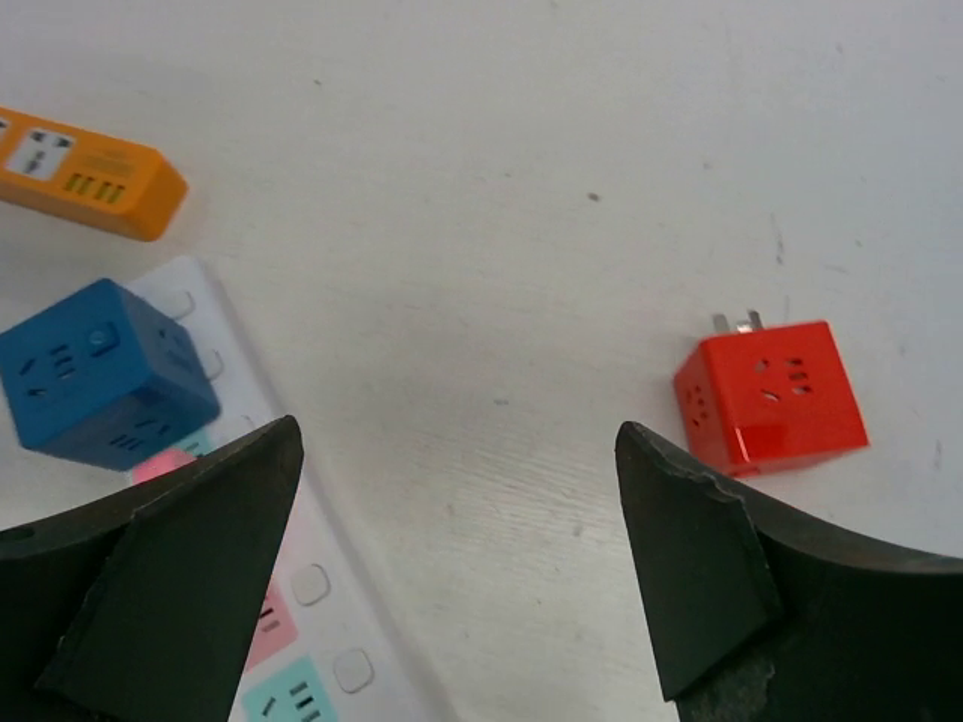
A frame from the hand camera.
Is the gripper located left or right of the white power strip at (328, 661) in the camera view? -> Right
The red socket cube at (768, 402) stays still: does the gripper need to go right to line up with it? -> Yes
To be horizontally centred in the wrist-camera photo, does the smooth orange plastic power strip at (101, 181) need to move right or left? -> Right
